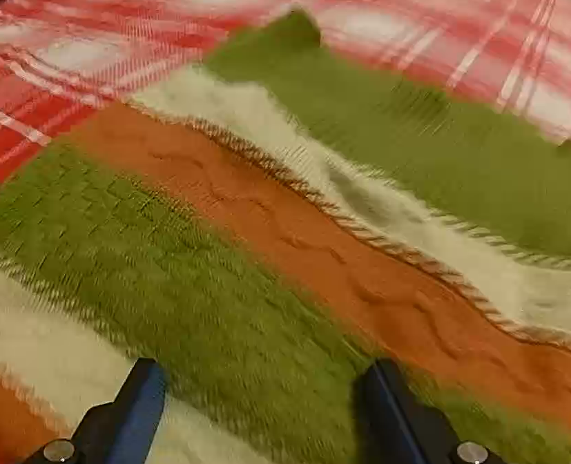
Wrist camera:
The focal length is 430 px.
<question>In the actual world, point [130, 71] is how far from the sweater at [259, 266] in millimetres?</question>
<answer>roughly 203 mm</answer>
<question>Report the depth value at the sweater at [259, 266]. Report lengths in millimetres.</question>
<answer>Its depth is about 129 mm.</answer>
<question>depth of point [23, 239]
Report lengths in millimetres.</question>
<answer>It's about 133 mm away.</answer>
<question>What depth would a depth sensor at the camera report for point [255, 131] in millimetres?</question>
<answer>Looks like 158 mm.</answer>
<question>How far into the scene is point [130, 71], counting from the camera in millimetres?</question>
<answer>Its depth is about 261 mm.</answer>
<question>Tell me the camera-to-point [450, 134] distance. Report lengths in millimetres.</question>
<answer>Depth: 209 mm.</answer>
